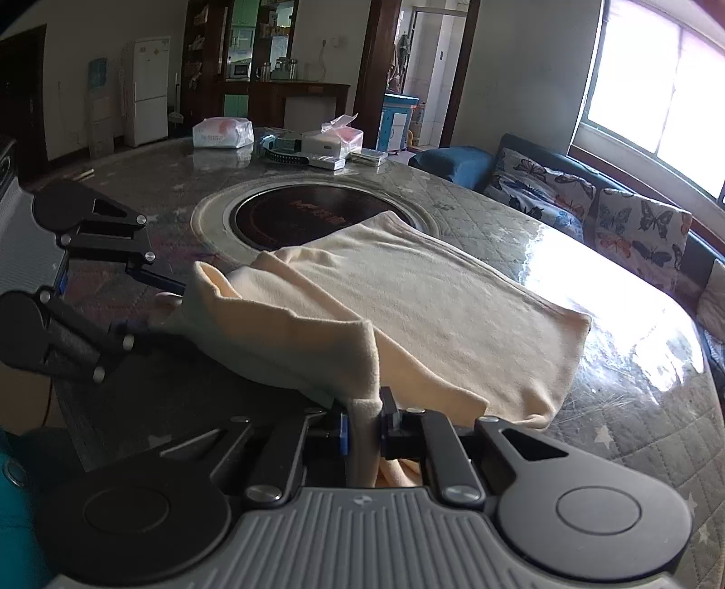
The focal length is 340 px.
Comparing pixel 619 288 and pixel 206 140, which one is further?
pixel 206 140

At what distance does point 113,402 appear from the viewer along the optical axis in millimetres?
165

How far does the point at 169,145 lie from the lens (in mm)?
636

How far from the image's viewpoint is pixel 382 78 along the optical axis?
2.150m

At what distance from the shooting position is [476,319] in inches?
10.97

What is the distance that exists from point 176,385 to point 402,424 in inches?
6.21

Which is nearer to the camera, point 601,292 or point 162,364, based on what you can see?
point 162,364

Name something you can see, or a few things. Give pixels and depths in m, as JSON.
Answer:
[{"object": "dark round inset", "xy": [290, 218], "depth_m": 0.395}, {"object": "cream garment", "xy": [431, 299], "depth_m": 0.291}, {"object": "table", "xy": [612, 385], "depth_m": 0.243}]

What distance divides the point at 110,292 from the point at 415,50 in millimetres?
4531

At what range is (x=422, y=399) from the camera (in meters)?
0.183

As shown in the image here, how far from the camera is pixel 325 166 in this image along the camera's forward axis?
0.553 meters

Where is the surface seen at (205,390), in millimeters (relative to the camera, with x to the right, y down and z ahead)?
(-99, 48, 191)

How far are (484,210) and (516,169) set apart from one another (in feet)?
4.643

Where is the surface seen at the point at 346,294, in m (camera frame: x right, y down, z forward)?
(-0.014, -0.016, 0.278)

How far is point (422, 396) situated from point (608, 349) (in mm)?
245

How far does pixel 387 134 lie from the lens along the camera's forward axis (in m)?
3.053

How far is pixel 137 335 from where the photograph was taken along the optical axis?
17.6 centimetres
